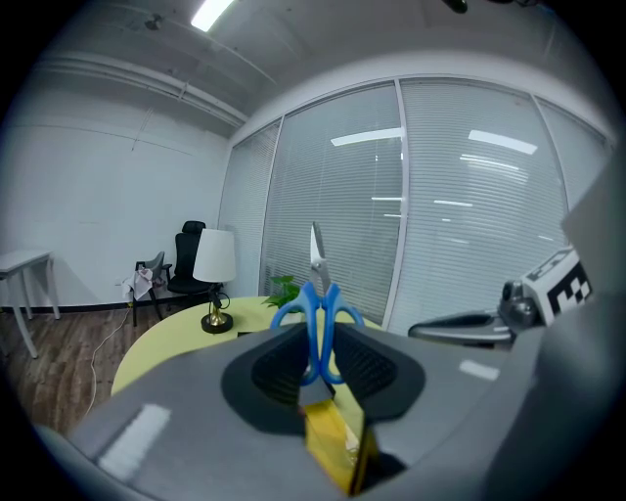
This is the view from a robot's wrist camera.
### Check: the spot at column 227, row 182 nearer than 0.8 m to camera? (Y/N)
N

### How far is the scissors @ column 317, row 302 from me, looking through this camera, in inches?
about 4.5 in

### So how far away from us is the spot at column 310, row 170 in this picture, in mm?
about 1029 mm

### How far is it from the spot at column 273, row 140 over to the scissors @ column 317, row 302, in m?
about 1.710 m

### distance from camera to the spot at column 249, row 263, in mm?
about 1394 mm

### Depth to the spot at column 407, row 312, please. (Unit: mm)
about 683 mm

